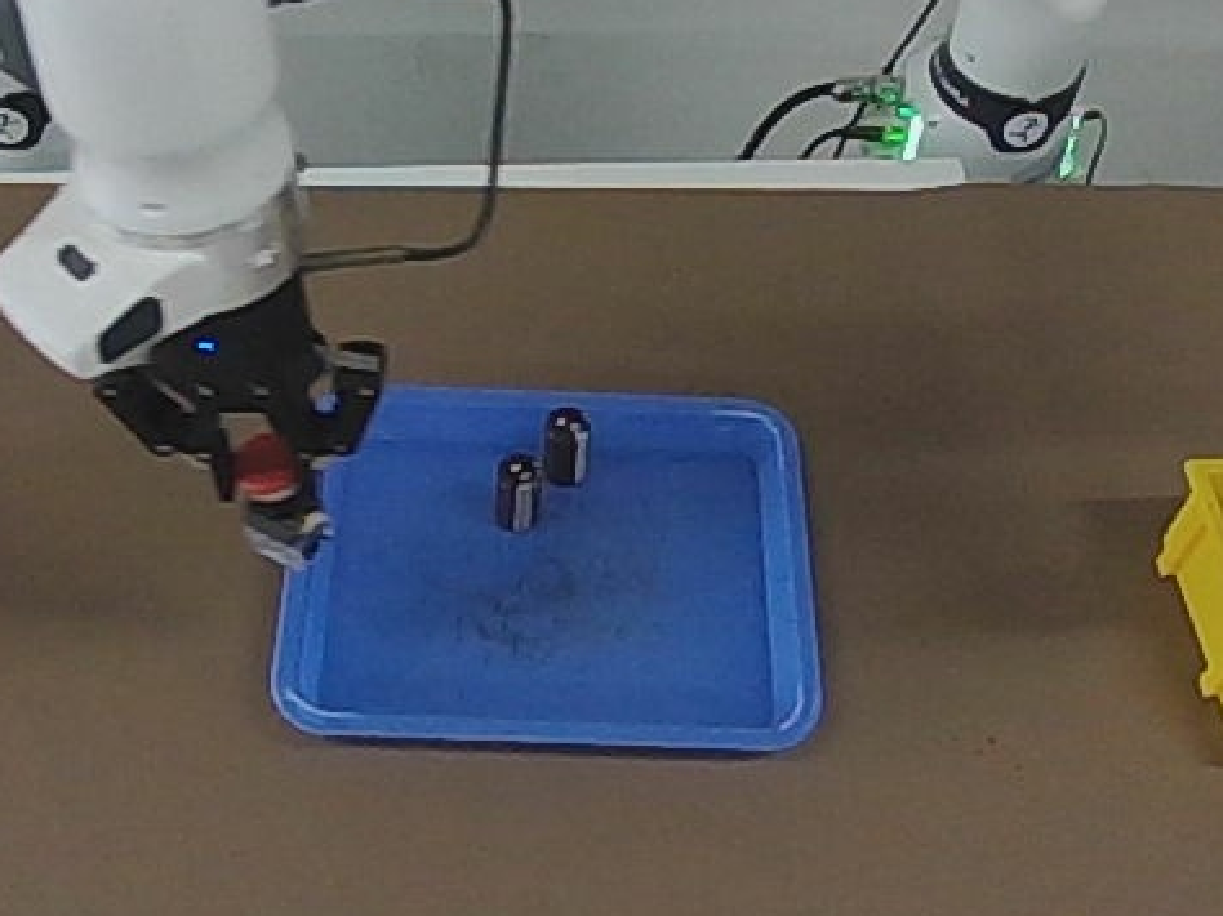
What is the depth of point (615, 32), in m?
1.90
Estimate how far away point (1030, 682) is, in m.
1.00
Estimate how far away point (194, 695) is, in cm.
98.0
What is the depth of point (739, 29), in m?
1.91
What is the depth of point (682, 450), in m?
1.10
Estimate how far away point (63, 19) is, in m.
0.54
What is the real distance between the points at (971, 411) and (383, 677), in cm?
46.0
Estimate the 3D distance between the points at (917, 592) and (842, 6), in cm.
105.9
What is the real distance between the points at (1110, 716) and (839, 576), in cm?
18.6
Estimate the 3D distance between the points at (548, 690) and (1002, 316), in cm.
46.2
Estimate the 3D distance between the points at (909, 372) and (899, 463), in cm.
8.3
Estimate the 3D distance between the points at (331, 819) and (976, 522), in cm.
47.5
